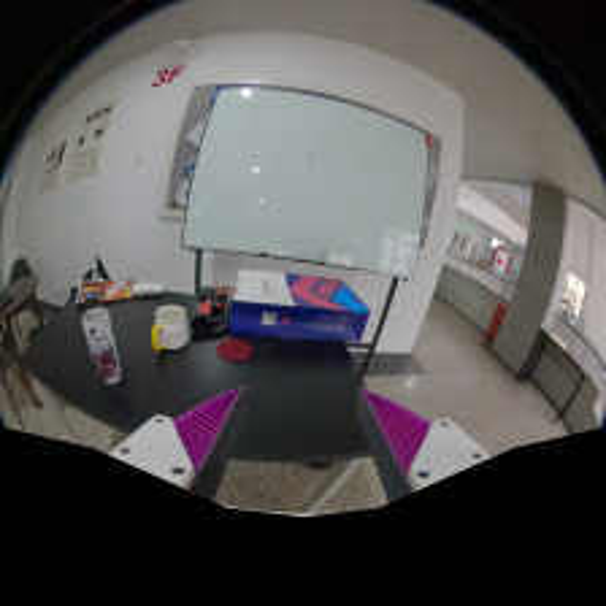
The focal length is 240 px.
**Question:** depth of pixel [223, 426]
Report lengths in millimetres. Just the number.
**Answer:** 107

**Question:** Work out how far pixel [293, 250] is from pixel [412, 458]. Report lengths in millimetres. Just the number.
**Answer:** 1068

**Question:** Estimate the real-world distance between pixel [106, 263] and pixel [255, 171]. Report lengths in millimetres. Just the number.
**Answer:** 1450

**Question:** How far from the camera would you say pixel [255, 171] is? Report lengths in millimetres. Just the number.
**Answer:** 957

